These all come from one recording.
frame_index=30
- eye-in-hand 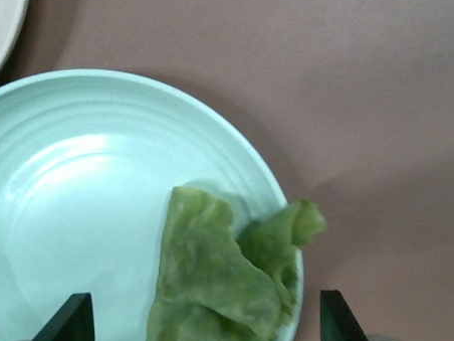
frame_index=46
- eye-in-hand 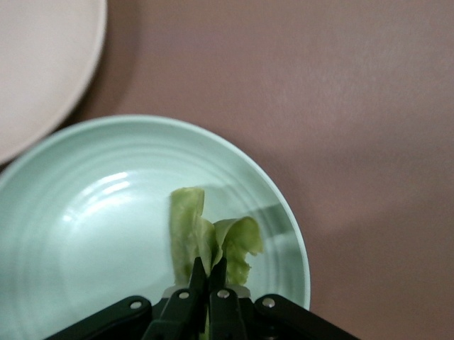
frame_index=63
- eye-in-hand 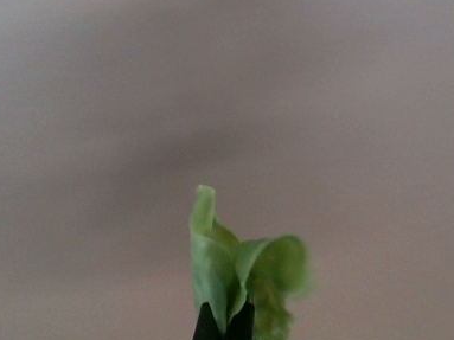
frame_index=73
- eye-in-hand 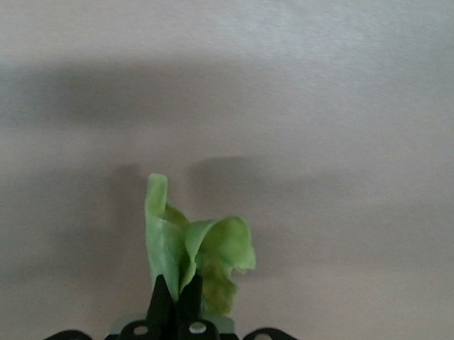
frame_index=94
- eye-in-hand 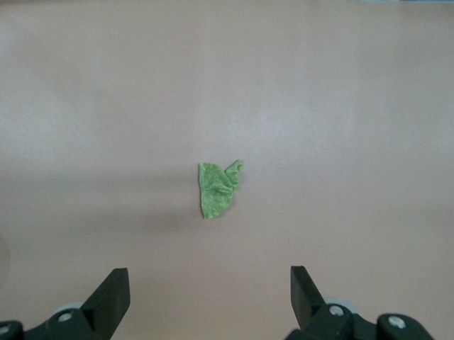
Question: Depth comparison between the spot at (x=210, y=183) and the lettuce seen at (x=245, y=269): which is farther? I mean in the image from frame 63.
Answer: My answer is the spot at (x=210, y=183).

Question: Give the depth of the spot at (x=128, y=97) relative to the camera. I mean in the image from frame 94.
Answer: 56.2 centimetres.

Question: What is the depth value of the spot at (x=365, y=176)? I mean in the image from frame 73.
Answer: It's 19.5 centimetres away.

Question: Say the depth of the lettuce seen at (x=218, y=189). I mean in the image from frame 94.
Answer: It's 57.1 centimetres away.

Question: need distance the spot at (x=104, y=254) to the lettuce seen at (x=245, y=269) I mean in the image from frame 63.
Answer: Around 39.4 centimetres.

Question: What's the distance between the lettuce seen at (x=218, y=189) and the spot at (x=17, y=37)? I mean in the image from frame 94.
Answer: That's roughly 50.8 centimetres.

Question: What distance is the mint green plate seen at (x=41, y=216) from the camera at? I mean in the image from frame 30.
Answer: It's 20.8 centimetres away.

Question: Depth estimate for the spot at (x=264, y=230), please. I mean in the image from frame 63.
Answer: Roughly 46.8 centimetres.

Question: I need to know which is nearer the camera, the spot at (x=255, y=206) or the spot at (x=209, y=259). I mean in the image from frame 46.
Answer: Should be the spot at (x=209, y=259).

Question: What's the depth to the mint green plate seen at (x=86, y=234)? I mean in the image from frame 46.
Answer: About 17.4 centimetres.

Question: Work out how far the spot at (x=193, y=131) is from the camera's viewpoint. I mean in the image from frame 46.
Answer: Its depth is about 16.2 centimetres.

